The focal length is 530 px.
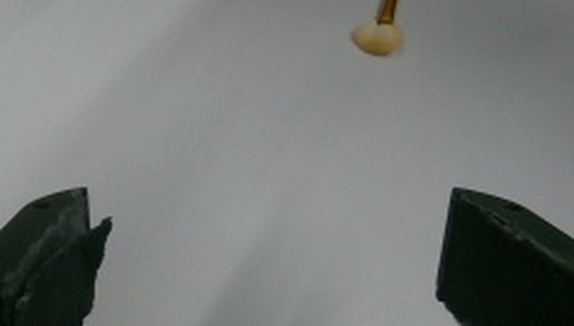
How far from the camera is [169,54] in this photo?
26.9cm

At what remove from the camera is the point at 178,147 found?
9.28 inches

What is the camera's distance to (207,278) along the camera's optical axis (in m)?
0.201

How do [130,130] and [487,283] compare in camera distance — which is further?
[130,130]

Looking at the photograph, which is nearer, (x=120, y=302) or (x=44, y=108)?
(x=120, y=302)

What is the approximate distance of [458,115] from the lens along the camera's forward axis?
0.280 m

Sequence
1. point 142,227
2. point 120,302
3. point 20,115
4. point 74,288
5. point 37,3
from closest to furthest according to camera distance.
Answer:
point 74,288 → point 120,302 → point 142,227 → point 20,115 → point 37,3

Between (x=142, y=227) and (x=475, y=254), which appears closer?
(x=475, y=254)

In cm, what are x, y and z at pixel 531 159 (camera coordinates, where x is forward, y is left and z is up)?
(27.1, -11.7, 0.1)

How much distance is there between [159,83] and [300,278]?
11.8 cm

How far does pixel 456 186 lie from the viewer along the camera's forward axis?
252 mm

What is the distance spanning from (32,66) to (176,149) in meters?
0.086

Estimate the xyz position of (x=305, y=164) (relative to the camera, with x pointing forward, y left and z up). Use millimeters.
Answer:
(243, -8, -1)

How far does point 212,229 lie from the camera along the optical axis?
0.214 metres

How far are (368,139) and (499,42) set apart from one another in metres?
0.119

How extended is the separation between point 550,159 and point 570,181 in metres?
0.014

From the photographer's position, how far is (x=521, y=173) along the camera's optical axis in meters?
0.264

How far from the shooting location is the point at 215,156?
9.28 inches

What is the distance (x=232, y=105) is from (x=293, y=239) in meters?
0.076

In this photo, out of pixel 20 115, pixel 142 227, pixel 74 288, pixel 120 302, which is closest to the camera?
pixel 74 288

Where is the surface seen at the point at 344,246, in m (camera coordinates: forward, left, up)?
(0.221, -0.023, -0.035)

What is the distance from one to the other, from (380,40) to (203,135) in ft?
0.379

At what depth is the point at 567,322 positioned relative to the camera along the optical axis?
0.077 m
